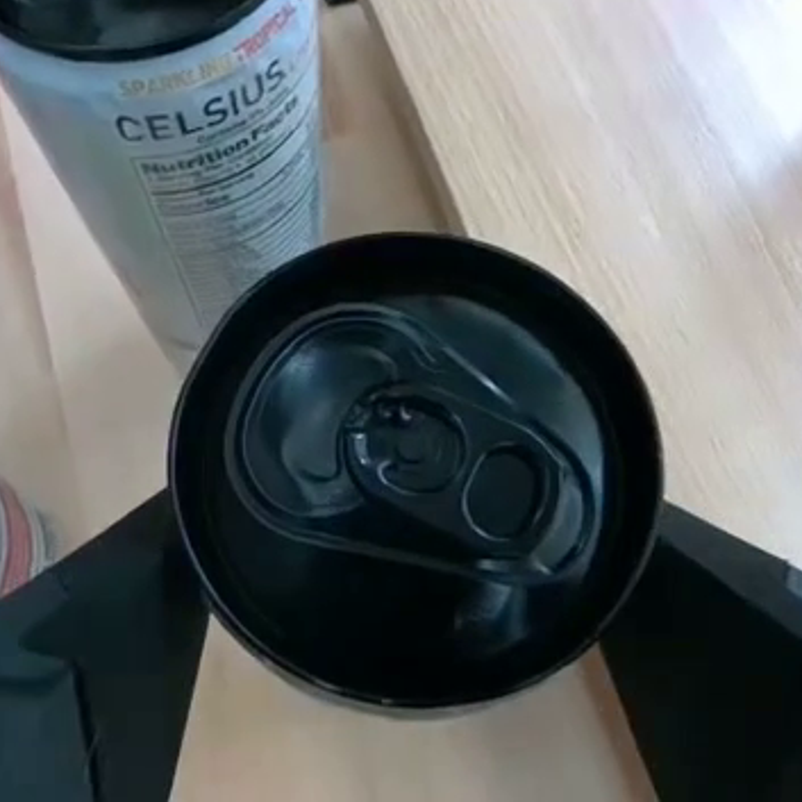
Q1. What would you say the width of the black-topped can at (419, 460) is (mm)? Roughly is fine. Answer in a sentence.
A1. The width of the black-topped can at (419, 460) is 51 mm.

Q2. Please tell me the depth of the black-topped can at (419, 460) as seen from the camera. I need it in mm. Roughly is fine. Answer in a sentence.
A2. In this image, the depth of the black-topped can at (419, 460) is roughly 75 mm.

